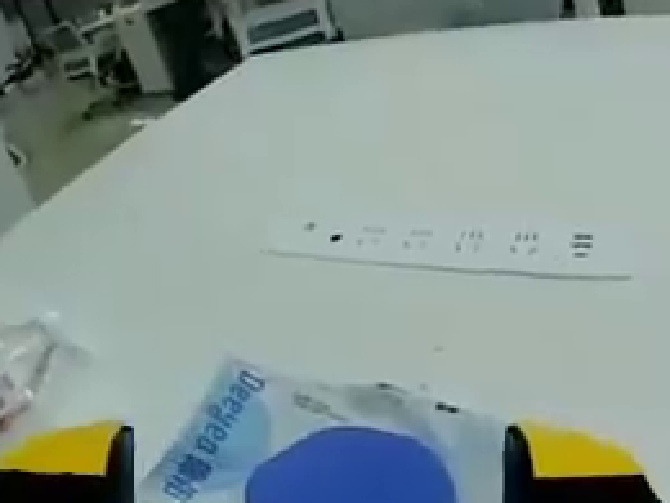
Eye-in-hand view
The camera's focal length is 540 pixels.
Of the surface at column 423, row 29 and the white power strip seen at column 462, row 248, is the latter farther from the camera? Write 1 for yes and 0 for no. 0
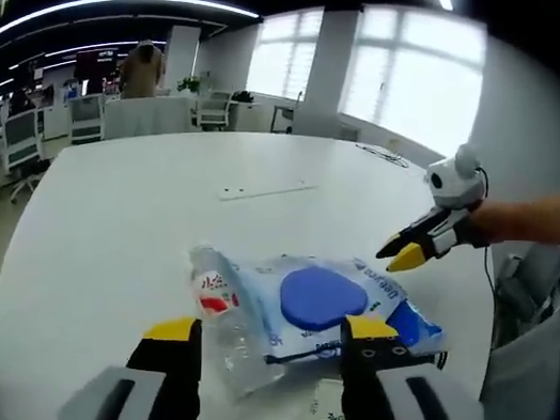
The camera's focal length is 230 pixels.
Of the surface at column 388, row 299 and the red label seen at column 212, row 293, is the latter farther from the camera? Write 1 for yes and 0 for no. 0
